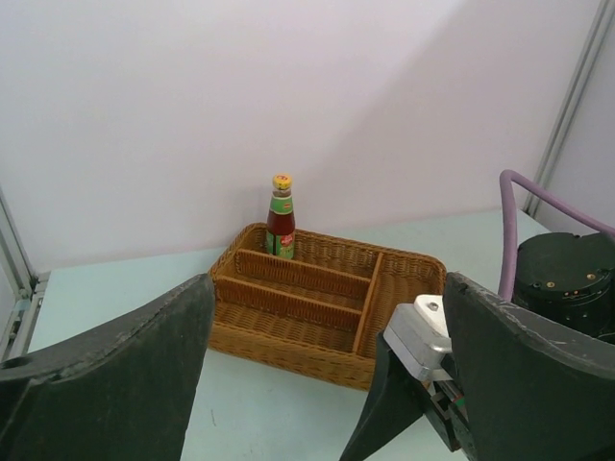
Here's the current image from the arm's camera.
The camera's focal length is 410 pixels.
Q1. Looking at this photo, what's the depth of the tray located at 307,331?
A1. about 67.2 cm

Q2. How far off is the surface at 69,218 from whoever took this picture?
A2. about 76.2 cm

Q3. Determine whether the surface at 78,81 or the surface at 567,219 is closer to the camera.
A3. the surface at 78,81

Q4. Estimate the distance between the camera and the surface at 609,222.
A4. about 91.4 cm

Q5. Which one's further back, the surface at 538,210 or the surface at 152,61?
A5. the surface at 538,210

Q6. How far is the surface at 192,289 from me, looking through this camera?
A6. about 12.8 cm

